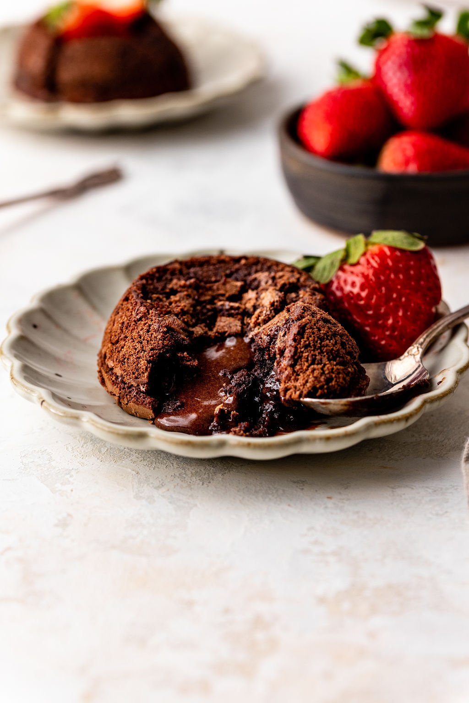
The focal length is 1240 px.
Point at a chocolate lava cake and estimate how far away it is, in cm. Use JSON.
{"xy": [226, 348], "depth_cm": 40.3}
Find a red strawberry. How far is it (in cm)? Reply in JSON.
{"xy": [381, 290], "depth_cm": 41.2}
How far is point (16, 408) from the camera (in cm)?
42.0
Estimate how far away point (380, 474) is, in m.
0.377
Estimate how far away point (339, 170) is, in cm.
52.0
